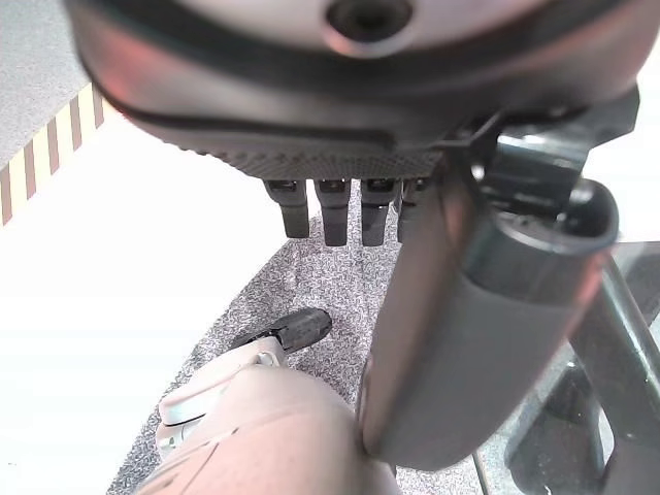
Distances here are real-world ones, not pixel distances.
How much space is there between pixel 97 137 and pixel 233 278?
1.273 ft

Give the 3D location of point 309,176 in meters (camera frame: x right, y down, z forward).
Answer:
(-0.010, -0.023, 0.086)

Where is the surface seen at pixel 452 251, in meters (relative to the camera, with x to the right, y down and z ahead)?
(0.024, -0.002, 0.069)

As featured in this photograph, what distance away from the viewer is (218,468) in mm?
143

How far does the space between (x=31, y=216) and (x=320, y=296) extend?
558mm

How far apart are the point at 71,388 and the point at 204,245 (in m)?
0.327

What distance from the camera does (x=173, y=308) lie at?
0.582 meters

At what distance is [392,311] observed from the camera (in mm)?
99

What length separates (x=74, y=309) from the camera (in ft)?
1.818

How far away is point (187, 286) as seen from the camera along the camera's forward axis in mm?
593

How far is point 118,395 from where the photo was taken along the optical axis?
54.5 centimetres

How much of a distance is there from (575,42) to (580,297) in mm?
46

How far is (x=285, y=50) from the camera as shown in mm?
47

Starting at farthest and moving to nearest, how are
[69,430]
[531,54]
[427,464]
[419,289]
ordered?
1. [69,430]
2. [427,464]
3. [419,289]
4. [531,54]

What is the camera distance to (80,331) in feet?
1.804

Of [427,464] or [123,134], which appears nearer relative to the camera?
[427,464]

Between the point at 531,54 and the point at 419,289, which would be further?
the point at 419,289

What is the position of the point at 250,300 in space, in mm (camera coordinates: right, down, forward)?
(-188, 79, 609)

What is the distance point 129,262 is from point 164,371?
0.700 ft

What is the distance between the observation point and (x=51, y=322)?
1.785ft

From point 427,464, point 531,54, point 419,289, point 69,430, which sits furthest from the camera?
point 69,430

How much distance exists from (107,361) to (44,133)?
456 millimetres
